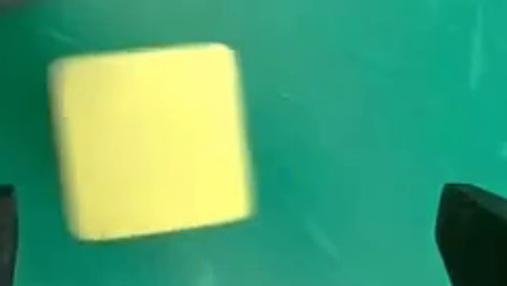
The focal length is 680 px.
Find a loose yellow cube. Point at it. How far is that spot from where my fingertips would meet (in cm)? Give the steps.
Where the fingertips would meet: pixel (231, 213), depth ≈ 10.9 cm
Loose yellow cube: pixel (151, 140), depth ≈ 9.3 cm
Ahead = object depth - fingertip depth = 9.3 - 10.9 = -1.6 cm
Right of the fingertips ≈ -1.3 cm
Down from the fingertips ≈ -1.3 cm
Total distance = √(ahead² + right² + down²) = √((-1.6)² + (-1.3)² + (-1.3)²) = 2.4 cm
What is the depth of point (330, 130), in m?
0.136
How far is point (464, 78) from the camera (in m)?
0.140
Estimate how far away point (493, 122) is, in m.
0.141
